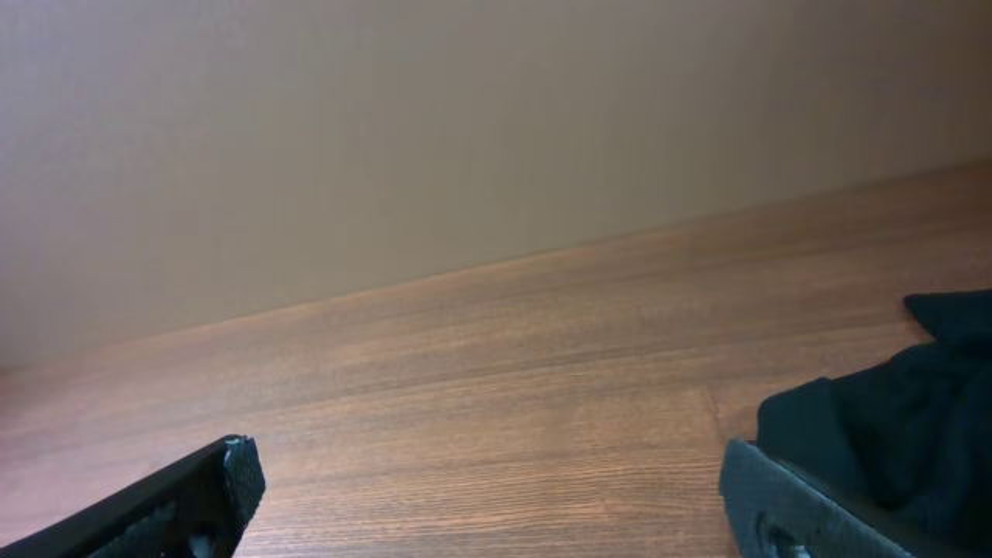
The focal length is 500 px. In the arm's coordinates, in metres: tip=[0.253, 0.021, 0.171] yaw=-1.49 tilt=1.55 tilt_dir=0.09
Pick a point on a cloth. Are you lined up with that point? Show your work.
Cloth: pixel (884, 428)
Going straight down, the gripper lands: below the image
Offset right in the image ~ 0.180 m
Offset up in the image ~ 0.148 m
Image right, in the arm's axes = (cos(yaw), sin(yaw)) = (cos(-1.49), sin(-1.49)) = (0.081, -0.997)
Image up, in the arm's axes = (-sin(yaw), cos(yaw)) = (0.997, 0.081)
Move = offset right * image right + offset up * image up = 0.180 * (0.081, -0.997) + 0.148 * (0.997, 0.081) = (0.162, -0.167) m
New position = tip + move = (0.253, 0.021) + (0.162, -0.167) = (0.415, -0.146) m
Length of the move = sqrt(0.162**2 + (-0.167)**2) = 0.233 m
Lined up (within 0.02 m)? 0.233 >= 0.02, so no
